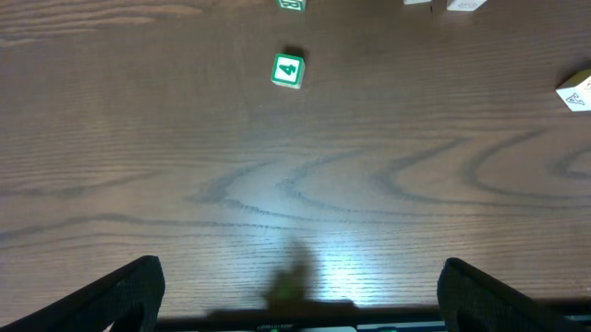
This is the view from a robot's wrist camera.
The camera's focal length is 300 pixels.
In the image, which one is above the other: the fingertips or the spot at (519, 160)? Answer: The spot at (519, 160) appears above the fingertips in the image.
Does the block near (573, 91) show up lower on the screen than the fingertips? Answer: No.
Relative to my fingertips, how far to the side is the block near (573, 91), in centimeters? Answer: About 27.7 centimeters right, I think.
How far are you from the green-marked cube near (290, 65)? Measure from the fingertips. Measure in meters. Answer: The fingertips are 0.261 meters from the green-marked cube near (290, 65).
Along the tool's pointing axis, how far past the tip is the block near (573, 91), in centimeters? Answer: The block near (573, 91): 23.1 centimeters.
